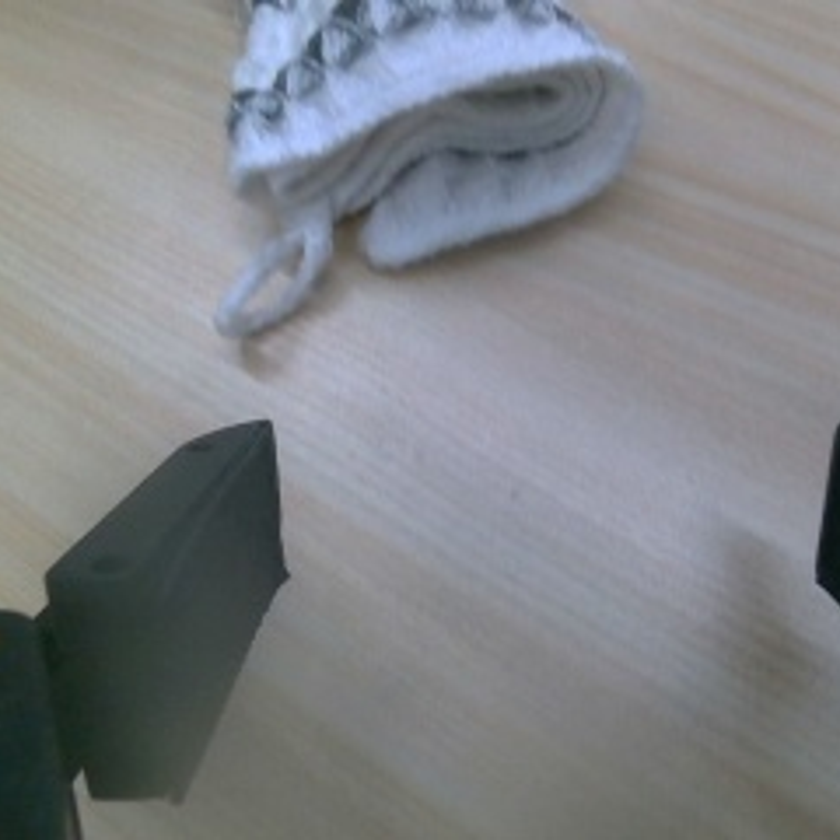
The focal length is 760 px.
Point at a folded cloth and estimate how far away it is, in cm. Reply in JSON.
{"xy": [446, 106], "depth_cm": 13.3}
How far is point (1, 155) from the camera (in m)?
0.16
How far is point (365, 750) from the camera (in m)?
0.11
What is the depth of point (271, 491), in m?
0.09
